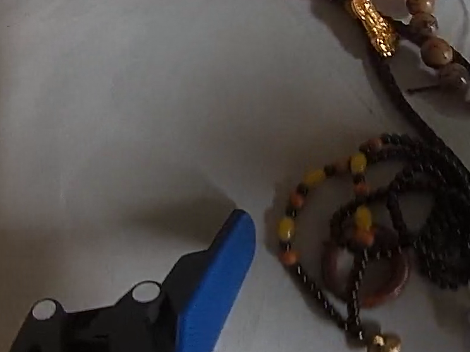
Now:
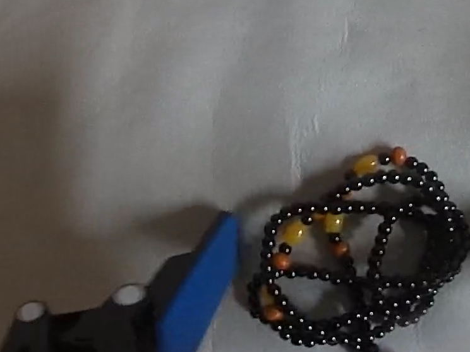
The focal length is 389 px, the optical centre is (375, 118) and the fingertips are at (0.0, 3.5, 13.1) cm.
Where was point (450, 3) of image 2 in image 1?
[205, 43]
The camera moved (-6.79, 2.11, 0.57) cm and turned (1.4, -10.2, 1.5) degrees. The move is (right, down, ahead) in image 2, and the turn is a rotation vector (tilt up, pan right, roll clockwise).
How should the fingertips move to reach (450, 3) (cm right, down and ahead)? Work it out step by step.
In image 1: (205, 43)
Lens distortion: too large to triangulate
Depth ≈ 13.8 cm
Right of the camera ≈ 2.8 cm
Down from the camera ≈ -4.3 cm
From the fingertips = (right, down, depth) - fingertips = (2.8, -4.3, 13.8) - (0.0, 3.5, 13.1) = (2.8, -7.8, 0.7) cm
Between the fingers? no
